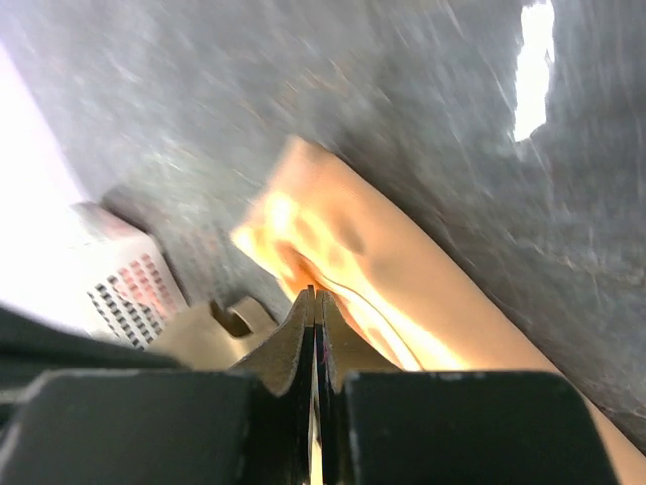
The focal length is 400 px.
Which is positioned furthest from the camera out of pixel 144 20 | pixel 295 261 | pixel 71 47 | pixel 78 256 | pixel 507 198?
pixel 78 256

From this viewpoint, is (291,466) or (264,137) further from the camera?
(264,137)

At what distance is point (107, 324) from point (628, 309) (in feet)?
1.397

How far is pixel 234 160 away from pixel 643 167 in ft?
0.583

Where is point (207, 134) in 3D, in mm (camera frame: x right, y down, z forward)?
(-65, -62, 225)

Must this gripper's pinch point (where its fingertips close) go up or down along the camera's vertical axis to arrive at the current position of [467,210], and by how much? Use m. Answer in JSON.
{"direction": "up", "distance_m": 0.031}

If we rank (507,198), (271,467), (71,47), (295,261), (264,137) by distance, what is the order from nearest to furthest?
(271,467), (507,198), (295,261), (264,137), (71,47)

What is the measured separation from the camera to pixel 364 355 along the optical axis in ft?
0.284

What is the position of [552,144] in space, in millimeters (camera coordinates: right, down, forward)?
(56, -24, 94)

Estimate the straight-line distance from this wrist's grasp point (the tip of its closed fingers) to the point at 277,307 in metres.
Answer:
0.136

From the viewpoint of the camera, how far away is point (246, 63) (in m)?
0.165

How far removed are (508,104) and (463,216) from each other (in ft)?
0.123

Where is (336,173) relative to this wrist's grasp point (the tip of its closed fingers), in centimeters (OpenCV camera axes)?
(0.7, -4.4, -1.7)

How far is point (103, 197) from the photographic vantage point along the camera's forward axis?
566 mm

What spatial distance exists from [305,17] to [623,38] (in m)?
0.091

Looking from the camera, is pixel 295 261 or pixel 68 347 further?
pixel 295 261

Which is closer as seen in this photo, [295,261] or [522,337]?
[522,337]

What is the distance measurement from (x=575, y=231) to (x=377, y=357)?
6.1 cm

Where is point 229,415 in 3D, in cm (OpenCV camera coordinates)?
(-0.7, 1.4, 3.2)

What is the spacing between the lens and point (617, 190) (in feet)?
0.291

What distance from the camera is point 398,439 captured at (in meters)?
0.031

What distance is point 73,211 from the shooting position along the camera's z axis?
55.1 cm

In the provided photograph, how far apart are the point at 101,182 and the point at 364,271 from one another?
50.2 cm

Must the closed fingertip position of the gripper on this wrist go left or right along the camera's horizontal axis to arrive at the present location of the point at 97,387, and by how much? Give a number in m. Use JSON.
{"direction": "left", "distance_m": 0.017}

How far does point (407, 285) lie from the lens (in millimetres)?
124

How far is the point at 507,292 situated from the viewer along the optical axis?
0.126 metres

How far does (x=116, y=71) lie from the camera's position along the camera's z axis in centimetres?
27.8
